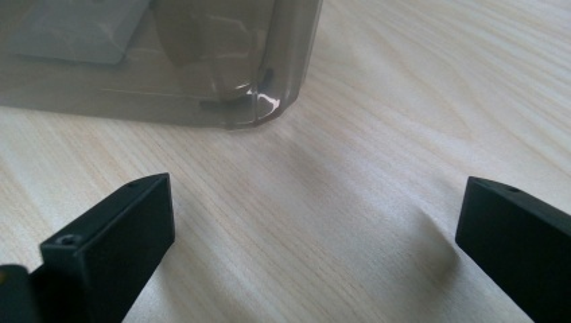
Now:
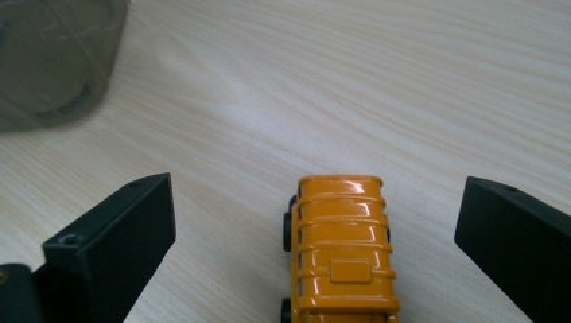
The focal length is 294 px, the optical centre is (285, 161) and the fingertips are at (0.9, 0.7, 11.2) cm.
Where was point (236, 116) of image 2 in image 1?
[471, 158]
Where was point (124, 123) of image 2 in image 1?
[318, 137]
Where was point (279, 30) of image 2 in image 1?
[512, 43]
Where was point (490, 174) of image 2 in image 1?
out of view
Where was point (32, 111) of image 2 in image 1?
[197, 98]
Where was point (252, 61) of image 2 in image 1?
[482, 80]
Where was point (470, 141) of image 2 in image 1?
out of view
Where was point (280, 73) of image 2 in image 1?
[525, 106]
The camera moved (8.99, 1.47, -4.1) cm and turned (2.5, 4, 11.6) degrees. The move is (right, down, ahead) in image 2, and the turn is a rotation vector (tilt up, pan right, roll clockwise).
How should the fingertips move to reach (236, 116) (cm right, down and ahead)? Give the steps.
Same point in image 1: (471, 158)
Lens distortion: small
Corrected for the turn = (471, 158) rotated by (-2.5, -4, -11.6) degrees = (440, 137)
Parallax in x = 440 - 236 = 204 px
Pixels from centre = 440 - 285 = 155 px
Depth = (focal length * move right - pixels from centre * move ahead) / parallax = (294 * 8.99 - 155 * (-4.1)) / 204 = (2643.06 - (-635.5)) / 204 = 3278.56 / 204 = 16.1 cm
Right of the camera = (x - centre x) * depth / focal length = (236 - 285) * 16.1 / 294 = -2.7 cm
Down from the camera = (y - centre y) * depth / focal length = (116 - 161) * 16.1 / 294 = -2.5 cm
From the fingertips = (right, down, depth) - fingertips = (-2.7, -2.5, 16.1) - (0.9, 0.7, 11.2) = (-3.6, -3.2, 4.9) cm
Between the fingers? no
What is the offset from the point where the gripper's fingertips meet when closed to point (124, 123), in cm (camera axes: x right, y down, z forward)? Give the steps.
Same point in image 1: (318, 137)
Lens distortion: small
Corrected for the turn = (318, 137) rotated by (-2.5, -4, -11.6) degrees = (293, 146)
Parallax in x = 293 - 124 = 169 px
Pixels from centre = 293 - 285 = 8 px
Depth = (focal length * move right - pixels from centre * move ahead) / parallax = (294 * 8.99 - 8 * (-4.1)) / 169 = (2643.06 - (-32.8)) / 169 = 2675.86 / 169 = 15.8 cm
Right of the camera = (x - centre x) * depth / focal length = (124 - 285) * 15.8 / 294 = -8.7 cm
Down from the camera = (y - centre y) * depth / focal length = (123 - 161) * 15.8 / 294 = -2.0 cm
From the fingertips = (right, down, depth) - fingertips = (-8.7, -2.0, 15.8) - (0.9, 0.7, 11.2) = (-9.6, -2.7, 4.6) cm
Between the fingers? no
